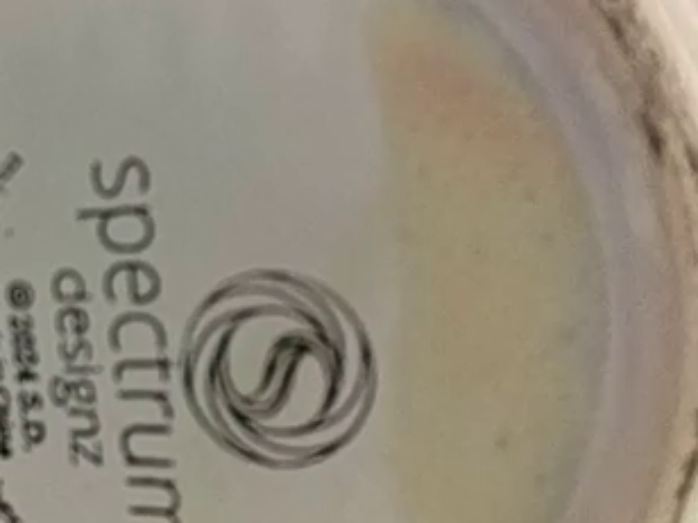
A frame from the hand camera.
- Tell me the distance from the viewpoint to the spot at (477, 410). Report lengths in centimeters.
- The camera is 4.8 centimetres from the spot at (477, 410).
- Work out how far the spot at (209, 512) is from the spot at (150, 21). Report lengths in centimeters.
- 3.3 centimetres
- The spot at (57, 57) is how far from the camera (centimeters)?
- Around 4.8 centimetres.
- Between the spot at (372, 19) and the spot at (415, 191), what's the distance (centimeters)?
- approx 1.1 centimetres
